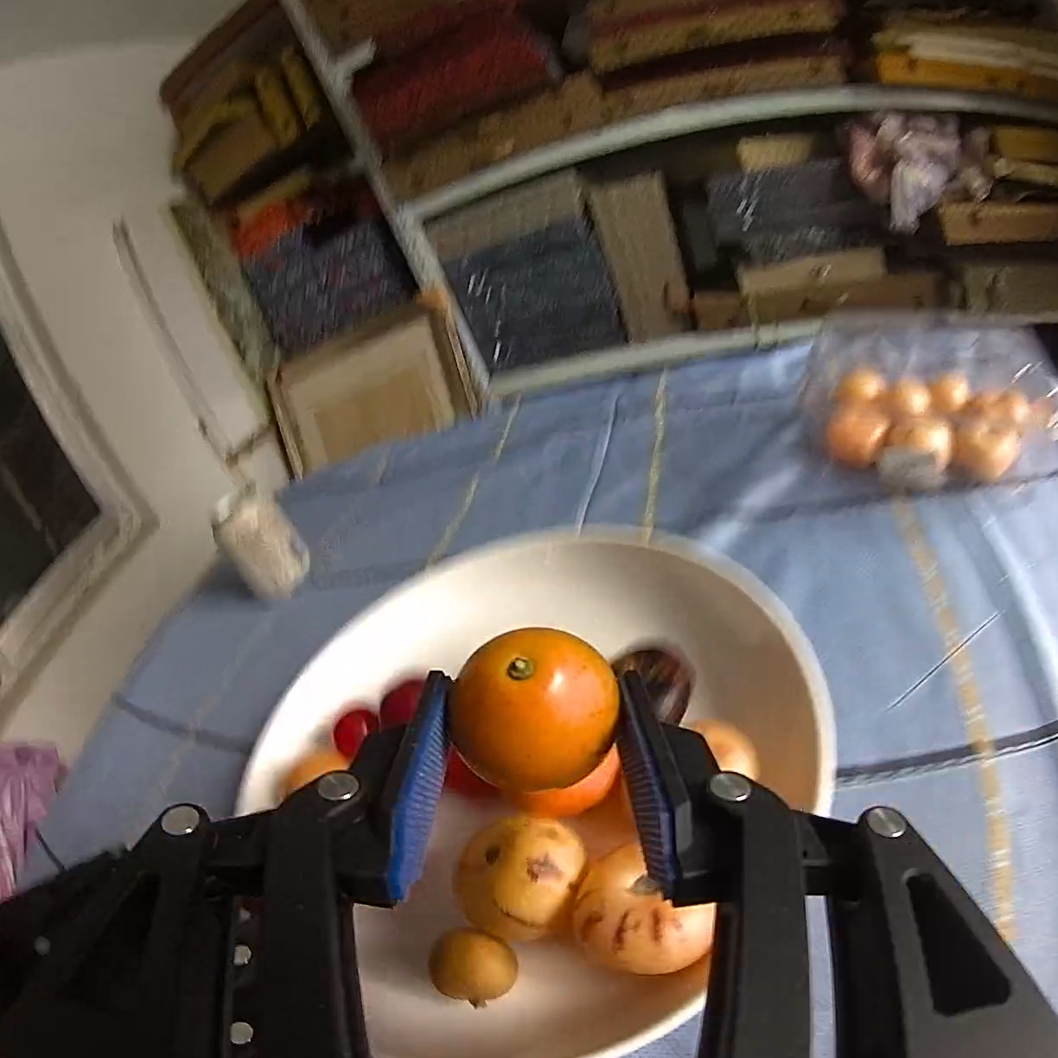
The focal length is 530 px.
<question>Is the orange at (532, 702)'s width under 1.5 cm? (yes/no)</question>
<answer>no</answer>
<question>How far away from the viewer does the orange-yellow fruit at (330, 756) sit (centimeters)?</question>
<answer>22.3</answer>
